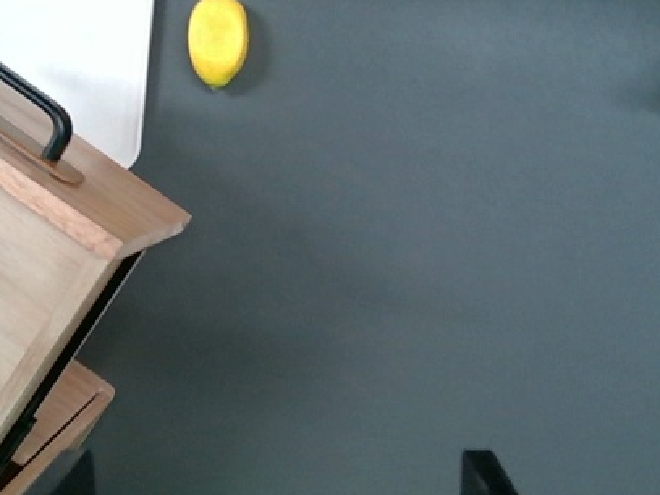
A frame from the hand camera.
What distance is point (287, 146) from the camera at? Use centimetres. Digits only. 63
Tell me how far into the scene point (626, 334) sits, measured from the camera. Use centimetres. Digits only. 65
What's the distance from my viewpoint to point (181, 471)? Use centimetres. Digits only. 71
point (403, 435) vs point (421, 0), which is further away point (403, 435)
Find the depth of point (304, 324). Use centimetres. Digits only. 67
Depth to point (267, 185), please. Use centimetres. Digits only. 64
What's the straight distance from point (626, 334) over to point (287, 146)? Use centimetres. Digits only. 40
